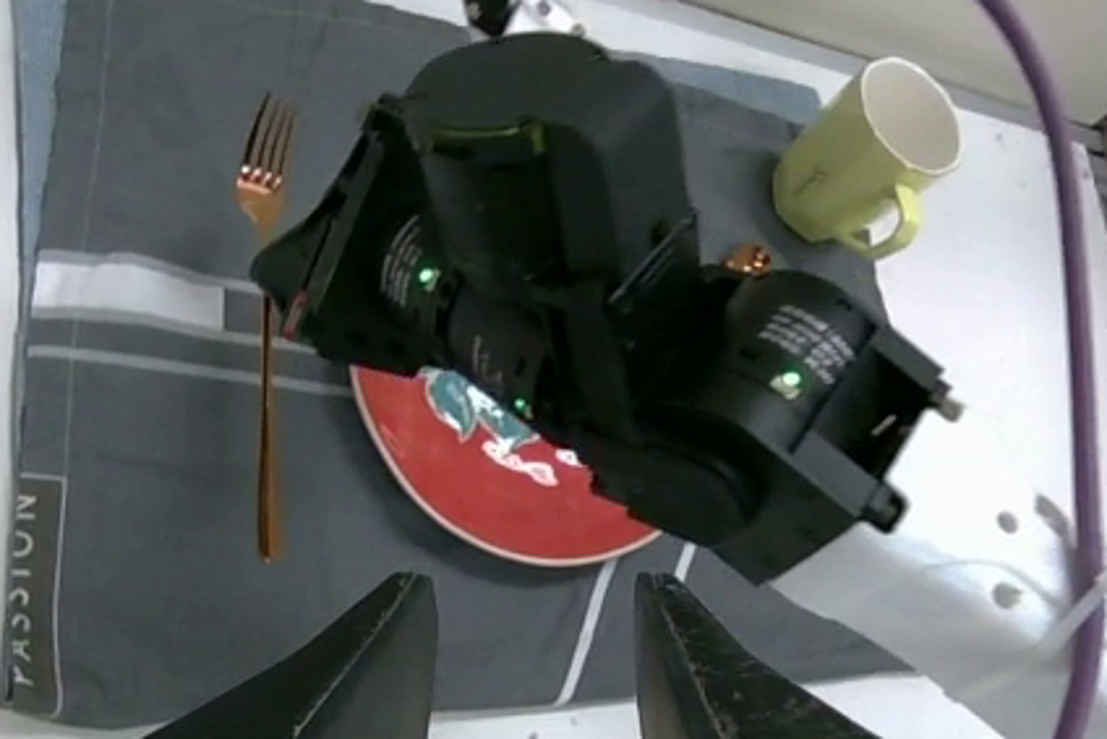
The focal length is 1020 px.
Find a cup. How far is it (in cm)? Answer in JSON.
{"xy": [860, 165], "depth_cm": 62.9}
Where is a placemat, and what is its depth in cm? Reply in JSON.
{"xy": [147, 607], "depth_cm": 46.0}
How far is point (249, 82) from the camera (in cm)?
55.3
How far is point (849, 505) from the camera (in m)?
0.27
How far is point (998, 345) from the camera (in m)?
0.77
